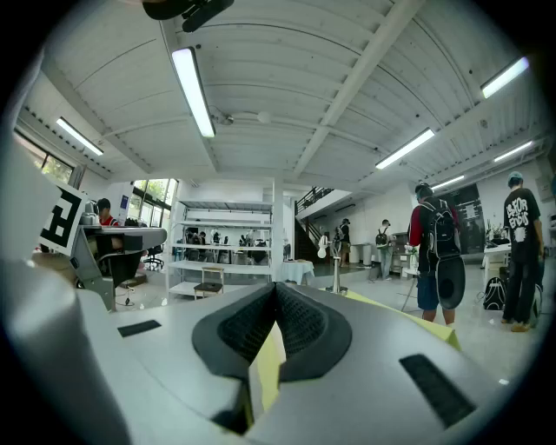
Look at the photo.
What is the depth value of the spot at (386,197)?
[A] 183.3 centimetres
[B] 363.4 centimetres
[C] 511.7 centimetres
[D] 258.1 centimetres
[B]
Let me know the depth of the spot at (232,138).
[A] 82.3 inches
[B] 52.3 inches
[A]
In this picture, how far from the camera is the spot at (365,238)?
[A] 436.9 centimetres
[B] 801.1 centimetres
[A]
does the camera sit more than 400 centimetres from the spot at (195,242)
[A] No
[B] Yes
[A]
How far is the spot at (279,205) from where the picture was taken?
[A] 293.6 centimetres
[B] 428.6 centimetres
[A]
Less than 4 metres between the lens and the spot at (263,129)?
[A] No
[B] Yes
[B]
